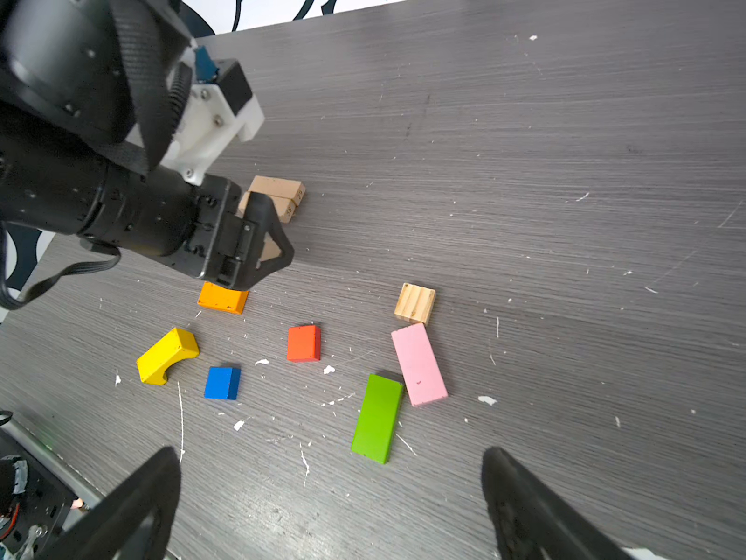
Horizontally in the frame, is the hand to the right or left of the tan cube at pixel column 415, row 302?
left
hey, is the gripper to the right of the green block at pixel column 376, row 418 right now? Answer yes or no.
no
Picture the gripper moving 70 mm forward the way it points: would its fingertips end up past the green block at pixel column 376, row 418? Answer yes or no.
no
